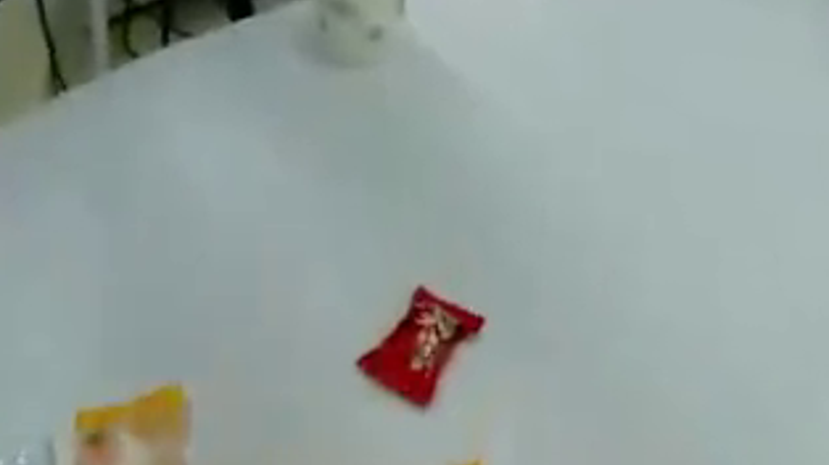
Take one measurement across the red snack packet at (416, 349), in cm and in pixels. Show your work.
Actual span ≈ 3.9 cm
Edge pixels: (389, 389), (448, 302)
Apparent span = √((448 − 389)² + (389 − 302)²) = 105 px
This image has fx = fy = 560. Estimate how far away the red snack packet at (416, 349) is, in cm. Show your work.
Distance = focal length × actual span ÷ apparent span = 560 × 3.9 ÷ 105 = 20.8 cm
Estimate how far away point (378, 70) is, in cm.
33.6
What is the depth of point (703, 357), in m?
0.200
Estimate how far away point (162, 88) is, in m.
0.348
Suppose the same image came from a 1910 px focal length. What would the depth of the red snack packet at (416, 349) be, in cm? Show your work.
Distance = focal length × actual span ÷ apparent span = 1910 × 3.9 ÷ 105 = 70.9 cm
